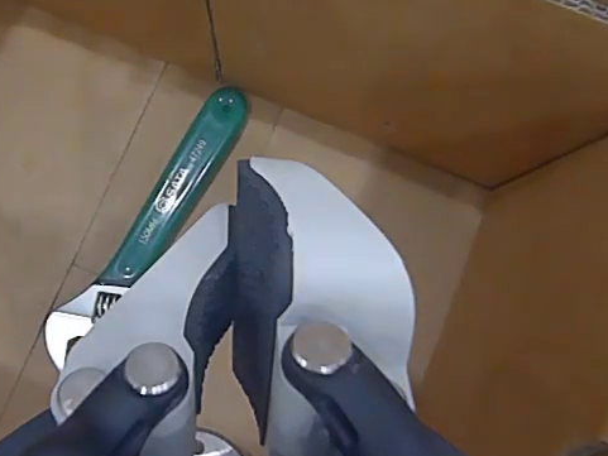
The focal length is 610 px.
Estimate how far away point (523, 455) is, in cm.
16.5
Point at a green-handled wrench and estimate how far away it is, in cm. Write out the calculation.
Location: (224, 114)
Endpoints: (52, 358), (244, 94)
Apparent span = sqrt((244 - 52)^2 + (358 - 94)^2) = 326 px
Physical span ≈ 15.1 cm
Distance from the camera = focal length * physical span / apparent span = 610 * 15.1 / 326 = 28.3 cm
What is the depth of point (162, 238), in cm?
28.6
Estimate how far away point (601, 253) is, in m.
0.166
